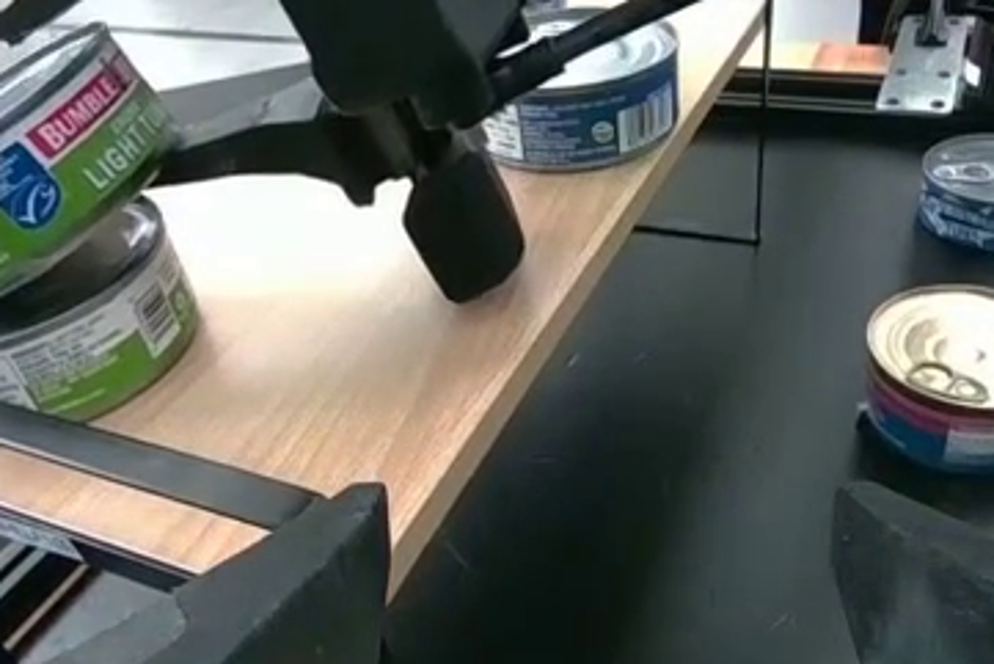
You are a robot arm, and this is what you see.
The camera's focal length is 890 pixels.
Question: What's the remaining forward stroke to the blue tin @ (593, 95) (millimeters)? A rough figure will do. Format: JSON
Answer: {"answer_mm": 229}

